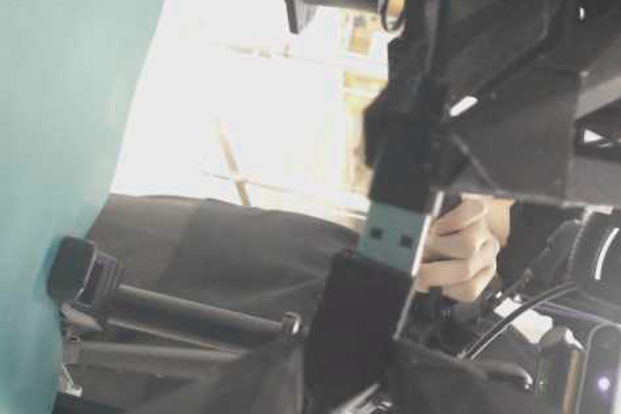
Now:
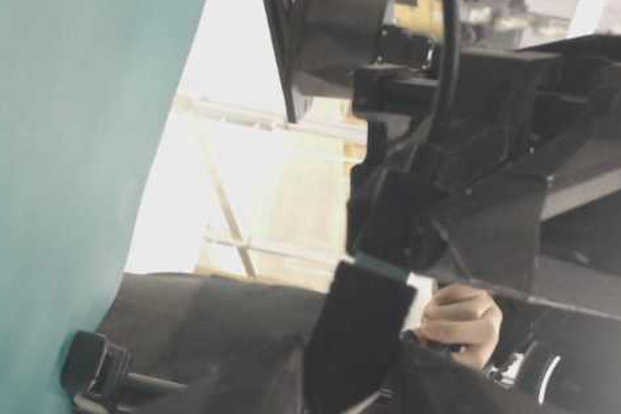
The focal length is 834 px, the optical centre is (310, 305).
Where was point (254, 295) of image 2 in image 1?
[252, 219]
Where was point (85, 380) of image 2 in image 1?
[73, 288]
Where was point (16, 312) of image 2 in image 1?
out of view
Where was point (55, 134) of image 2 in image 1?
[35, 15]
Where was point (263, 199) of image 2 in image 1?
[262, 132]
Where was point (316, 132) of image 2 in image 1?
[317, 61]
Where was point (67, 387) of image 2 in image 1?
[53, 295]
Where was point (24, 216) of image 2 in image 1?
[2, 105]
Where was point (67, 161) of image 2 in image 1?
[49, 48]
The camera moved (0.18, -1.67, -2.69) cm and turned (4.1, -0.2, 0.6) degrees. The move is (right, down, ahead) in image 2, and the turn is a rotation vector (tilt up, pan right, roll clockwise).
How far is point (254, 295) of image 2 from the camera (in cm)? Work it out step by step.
Same point in image 1: (252, 219)
Lens distortion: small
With the camera's turn undone = (252, 219) rotated by (-4.1, 0.2, -0.6) degrees = (255, 280)
Shift in y = 280 - 295 = -15 px
Pixels from centre = 280 - 305 = -25 px
Depth = (focal length · move down - pixels from centre · move ahead) / shift = (834 · (-1.67) - (-25) · (-2.69)) / (-15) = (-1392.78 - 67.25) / (-15) = -1460.03 / (-15) = 97.3 cm
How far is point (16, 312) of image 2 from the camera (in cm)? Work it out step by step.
Same point in image 1: out of view, so can't triangulate
Estimated depth ≈ 39.6 cm
